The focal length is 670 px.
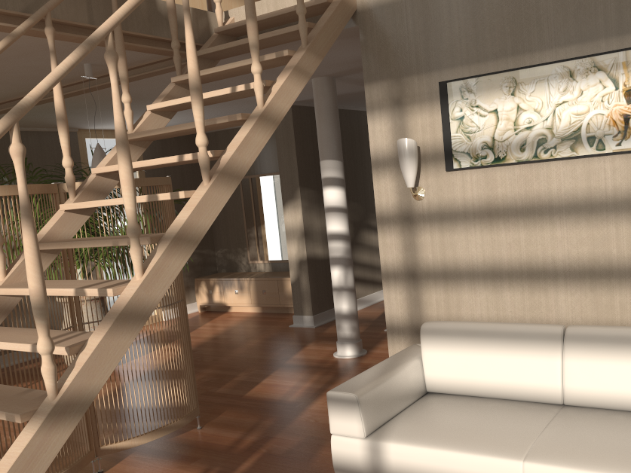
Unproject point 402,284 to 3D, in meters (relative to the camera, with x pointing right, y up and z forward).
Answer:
(0.52, -0.29, 3.96)

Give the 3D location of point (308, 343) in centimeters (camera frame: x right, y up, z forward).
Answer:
(-6, -104, 644)

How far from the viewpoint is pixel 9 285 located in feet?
9.99

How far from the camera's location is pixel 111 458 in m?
4.01

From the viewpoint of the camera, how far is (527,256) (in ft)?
11.5

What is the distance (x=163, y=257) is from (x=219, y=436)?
194 centimetres

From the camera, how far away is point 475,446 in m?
2.66

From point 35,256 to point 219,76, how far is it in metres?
2.00

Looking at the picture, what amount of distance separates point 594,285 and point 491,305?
56cm

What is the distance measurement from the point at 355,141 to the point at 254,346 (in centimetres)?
289

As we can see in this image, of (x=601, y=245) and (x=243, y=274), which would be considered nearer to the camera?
(x=601, y=245)

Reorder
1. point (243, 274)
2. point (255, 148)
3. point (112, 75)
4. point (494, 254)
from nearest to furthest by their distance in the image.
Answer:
point (112, 75)
point (255, 148)
point (494, 254)
point (243, 274)

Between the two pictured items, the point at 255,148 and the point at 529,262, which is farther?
the point at 529,262

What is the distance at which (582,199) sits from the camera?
3317 millimetres

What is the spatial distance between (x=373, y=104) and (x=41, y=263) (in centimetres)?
228

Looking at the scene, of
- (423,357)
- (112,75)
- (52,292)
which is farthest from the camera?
(423,357)

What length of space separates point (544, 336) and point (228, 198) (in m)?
1.58

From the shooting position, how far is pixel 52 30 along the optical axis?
335 cm

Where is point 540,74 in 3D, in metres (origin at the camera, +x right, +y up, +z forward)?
(1.13, 0.82, 3.36)

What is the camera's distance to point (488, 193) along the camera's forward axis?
3591mm

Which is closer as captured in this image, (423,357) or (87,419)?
(423,357)

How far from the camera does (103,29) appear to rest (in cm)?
247

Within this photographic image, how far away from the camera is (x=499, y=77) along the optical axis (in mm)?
3475
